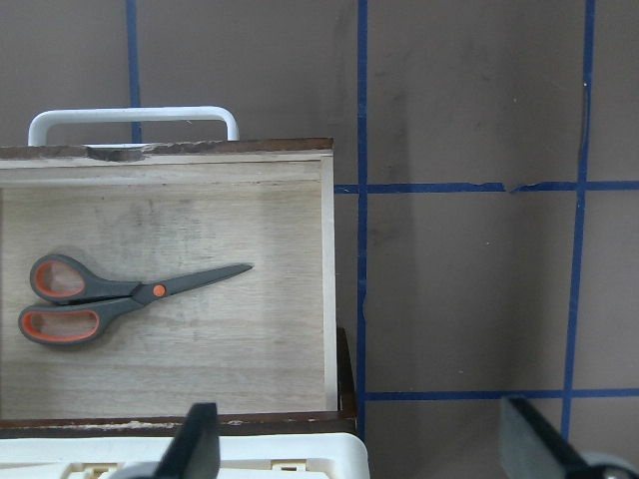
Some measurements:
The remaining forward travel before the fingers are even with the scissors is 23.0 cm.
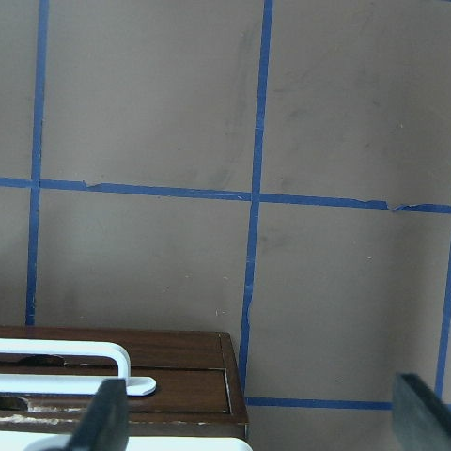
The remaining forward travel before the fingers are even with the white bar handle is 18.5 cm.
